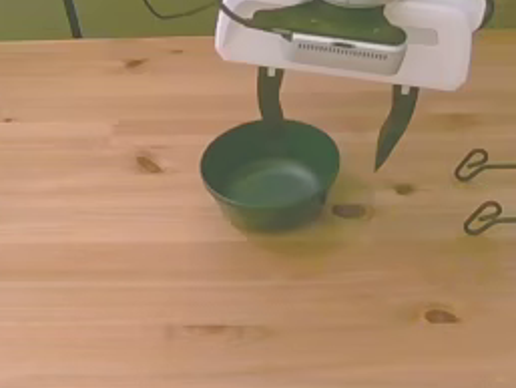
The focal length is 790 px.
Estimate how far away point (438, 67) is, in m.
0.61
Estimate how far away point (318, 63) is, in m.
0.62
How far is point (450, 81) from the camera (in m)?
0.61
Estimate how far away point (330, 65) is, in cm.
61.7
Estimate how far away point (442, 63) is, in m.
0.61
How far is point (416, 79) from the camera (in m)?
0.62
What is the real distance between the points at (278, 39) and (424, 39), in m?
0.11
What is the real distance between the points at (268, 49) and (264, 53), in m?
0.005
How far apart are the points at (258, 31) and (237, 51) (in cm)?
2.5
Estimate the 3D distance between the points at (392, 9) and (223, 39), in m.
0.13
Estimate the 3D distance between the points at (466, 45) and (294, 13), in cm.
13.2
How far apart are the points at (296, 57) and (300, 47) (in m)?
0.01
